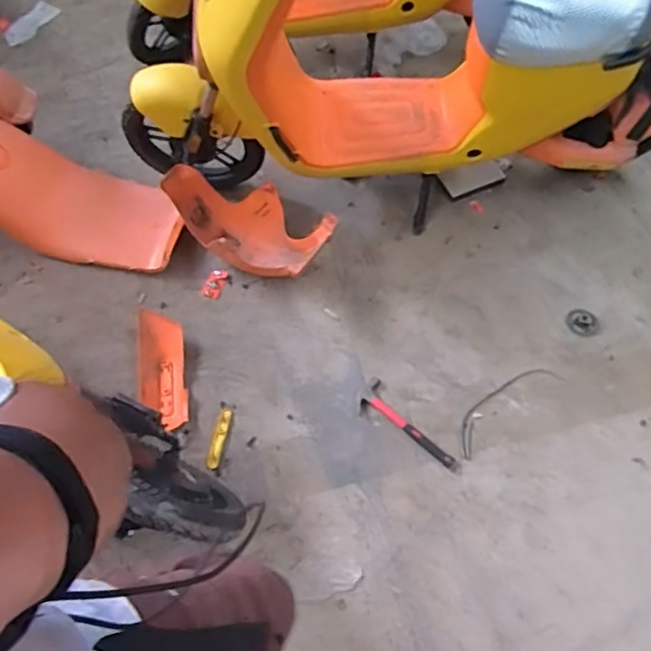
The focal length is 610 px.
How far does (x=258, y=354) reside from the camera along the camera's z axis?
1.524 meters

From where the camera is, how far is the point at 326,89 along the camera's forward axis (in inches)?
61.33

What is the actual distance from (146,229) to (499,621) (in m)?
1.218

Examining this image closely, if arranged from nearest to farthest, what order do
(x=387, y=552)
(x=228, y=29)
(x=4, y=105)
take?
(x=228, y=29), (x=387, y=552), (x=4, y=105)

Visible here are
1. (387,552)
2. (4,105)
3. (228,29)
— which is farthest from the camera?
(4,105)

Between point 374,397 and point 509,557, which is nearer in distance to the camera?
point 509,557

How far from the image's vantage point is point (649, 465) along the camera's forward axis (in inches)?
54.98

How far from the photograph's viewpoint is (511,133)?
1.473 meters

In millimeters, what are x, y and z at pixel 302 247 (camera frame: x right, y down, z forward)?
(-59, -198, 1570)

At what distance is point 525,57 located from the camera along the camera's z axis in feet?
4.124

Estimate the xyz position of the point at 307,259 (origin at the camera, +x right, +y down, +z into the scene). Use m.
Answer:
(-0.045, -0.167, 1.560)

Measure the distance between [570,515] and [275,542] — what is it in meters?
0.649

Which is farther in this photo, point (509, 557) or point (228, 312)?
point (228, 312)

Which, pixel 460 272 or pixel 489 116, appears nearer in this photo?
pixel 489 116

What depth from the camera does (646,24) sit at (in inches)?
46.90

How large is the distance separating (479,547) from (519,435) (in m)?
0.273

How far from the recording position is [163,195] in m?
1.578

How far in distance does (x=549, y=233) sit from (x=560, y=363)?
41.1 centimetres

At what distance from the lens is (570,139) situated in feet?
5.001

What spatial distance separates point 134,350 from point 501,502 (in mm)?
943

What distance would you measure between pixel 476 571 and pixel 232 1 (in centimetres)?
123.0

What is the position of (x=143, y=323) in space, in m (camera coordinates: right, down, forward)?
(-0.450, -0.006, 1.521)

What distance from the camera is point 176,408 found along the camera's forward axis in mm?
1445
